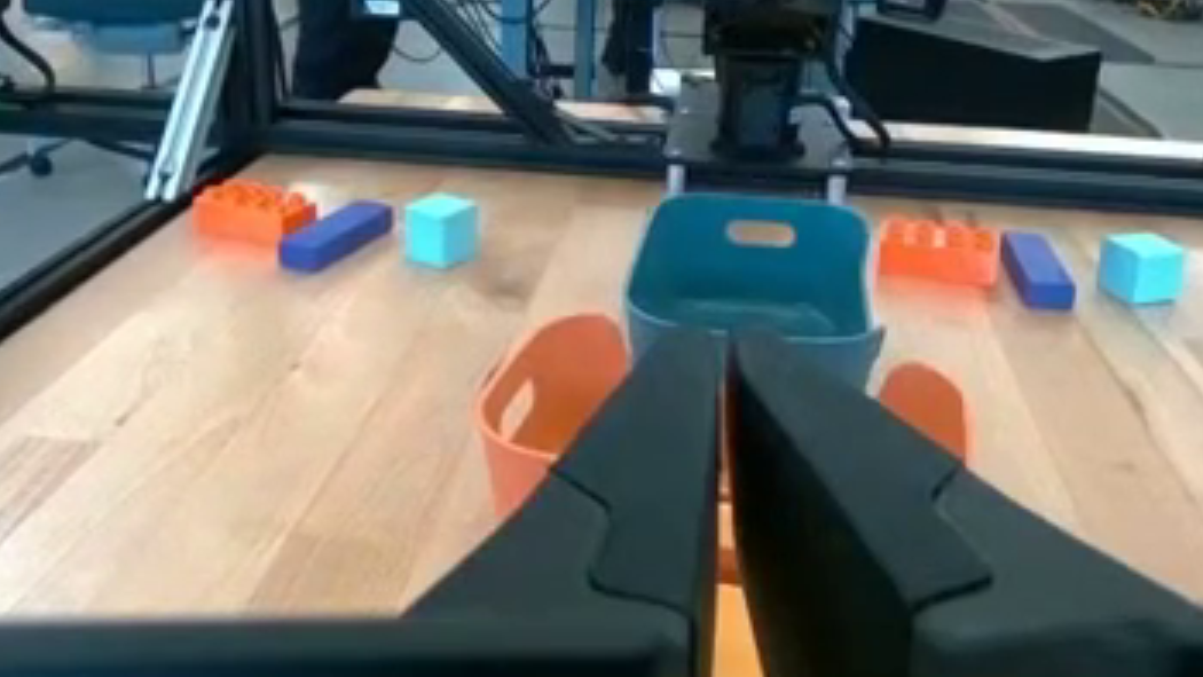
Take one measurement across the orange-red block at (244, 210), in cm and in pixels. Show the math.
Physical span ~ 6.9 cm
Edge pixels: (197, 202), (309, 223)
Span in the image = sqrt((309 - 197)**2 + (223 - 202)**2) = 114 px
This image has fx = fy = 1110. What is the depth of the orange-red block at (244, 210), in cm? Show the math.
Depth = focal length * physical span / span in the image = 1110 * 6.9 / 114 = 67.2 cm
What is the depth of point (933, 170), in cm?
74.5
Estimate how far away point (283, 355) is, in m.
0.500
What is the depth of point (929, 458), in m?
0.075
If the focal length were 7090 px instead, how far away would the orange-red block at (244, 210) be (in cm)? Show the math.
Depth = focal length * physical span / span in the image = 7090 * 6.9 / 114 = 429.1 cm
